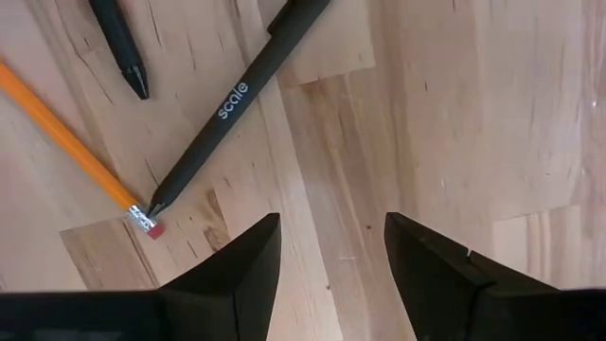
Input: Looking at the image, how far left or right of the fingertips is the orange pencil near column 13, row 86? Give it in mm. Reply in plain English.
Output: Lining my fingers up with the orange pencil near column 13, row 86 takes a sideways move of 140 mm to the left.
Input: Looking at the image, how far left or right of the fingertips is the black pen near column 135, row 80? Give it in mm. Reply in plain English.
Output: Lining my fingers up with the black pen near column 135, row 80 takes a sideways move of 84 mm to the left.
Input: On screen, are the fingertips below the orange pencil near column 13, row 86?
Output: Yes.
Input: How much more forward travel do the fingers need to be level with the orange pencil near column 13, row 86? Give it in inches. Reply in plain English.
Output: The fingertips would come level with the orange pencil near column 13, row 86 after a forward move of 1.7 in.
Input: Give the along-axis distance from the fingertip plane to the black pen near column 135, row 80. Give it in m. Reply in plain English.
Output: To be level with the black pen near column 135, row 80, the gripper must still advance 0.039 m.
